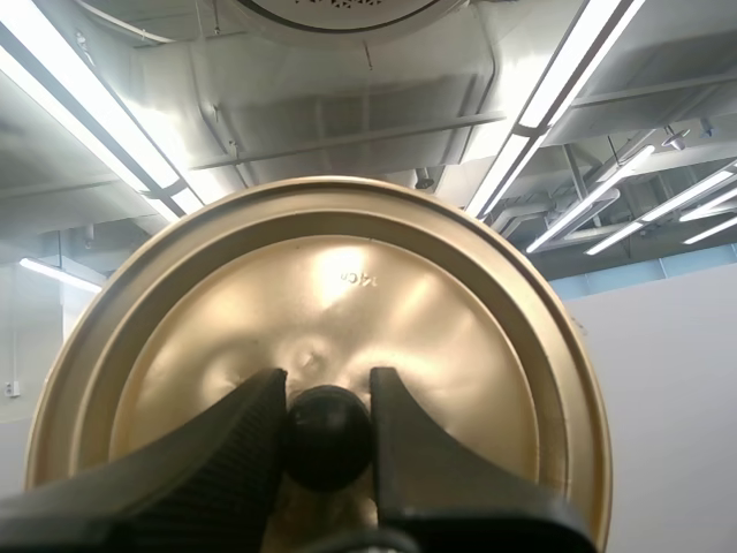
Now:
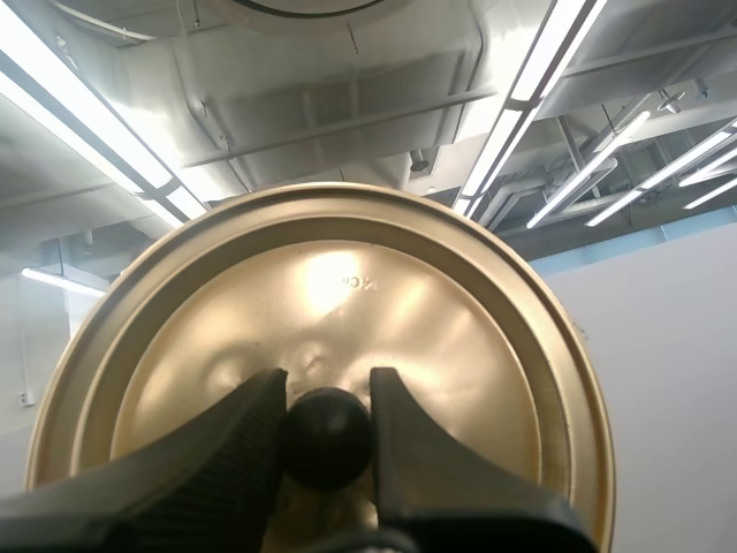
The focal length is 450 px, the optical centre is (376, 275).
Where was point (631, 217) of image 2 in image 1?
[630, 248]
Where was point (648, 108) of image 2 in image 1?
[653, 143]
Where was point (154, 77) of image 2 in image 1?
[169, 79]
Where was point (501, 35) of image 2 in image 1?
[513, 61]
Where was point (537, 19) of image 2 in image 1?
[550, 47]
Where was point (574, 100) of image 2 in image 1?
[580, 130]
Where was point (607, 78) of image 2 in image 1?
[614, 111]
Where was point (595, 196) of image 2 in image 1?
[596, 225]
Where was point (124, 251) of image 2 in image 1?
[125, 248]
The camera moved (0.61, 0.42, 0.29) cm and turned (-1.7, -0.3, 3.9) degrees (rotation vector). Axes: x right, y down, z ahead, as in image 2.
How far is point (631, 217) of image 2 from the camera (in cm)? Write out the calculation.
Match in image 1: (630, 248)
Lens distortion: small
With the camera's turn undone = (630, 248) rotated by (1.7, 0.3, -3.9) degrees = (631, 217)
Parallax in x = 631 - 631 = 0 px, too small to triangulate
Estimated depth ~ 544.6 cm
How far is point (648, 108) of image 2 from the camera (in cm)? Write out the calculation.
Match in image 1: (653, 143)
Lens distortion: small
With the camera's turn undone = (653, 143) rotated by (1.7, 0.3, -3.9) degrees = (649, 109)
Parallax in x = 649 - 648 = 1 px, too small to triangulate
Estimated depth ~ 327.4 cm
